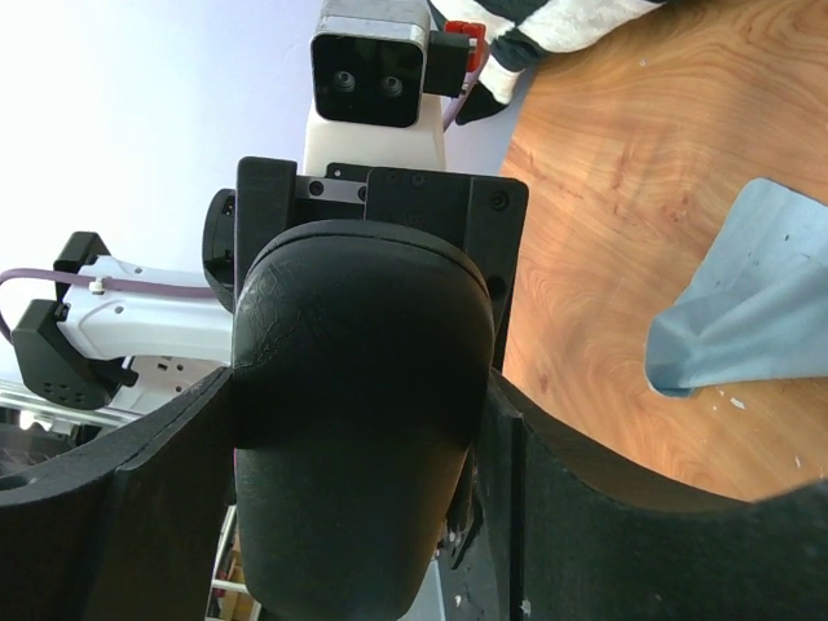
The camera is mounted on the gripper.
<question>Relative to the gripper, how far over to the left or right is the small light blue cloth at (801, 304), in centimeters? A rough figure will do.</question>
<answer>It's 17 cm to the right.</answer>
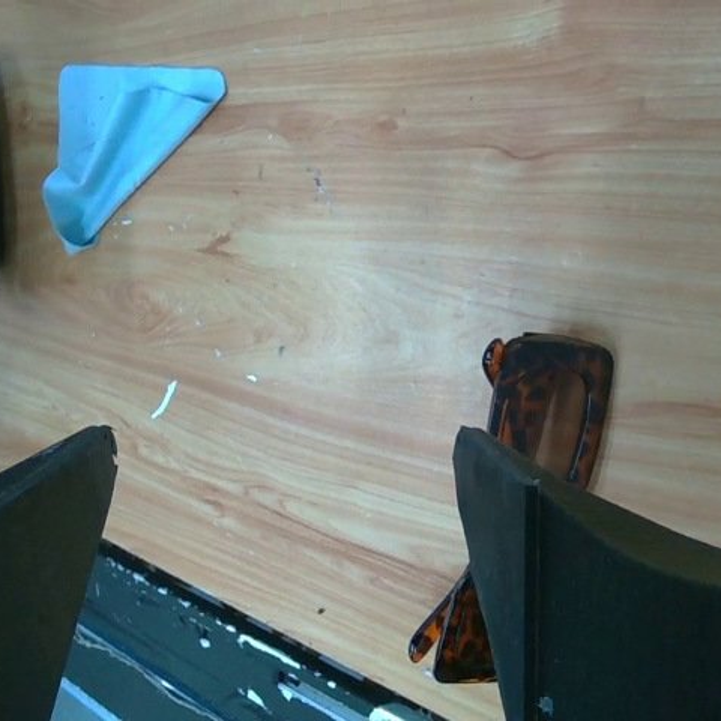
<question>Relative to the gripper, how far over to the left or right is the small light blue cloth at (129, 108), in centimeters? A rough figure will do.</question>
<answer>It's 9 cm to the left.</answer>
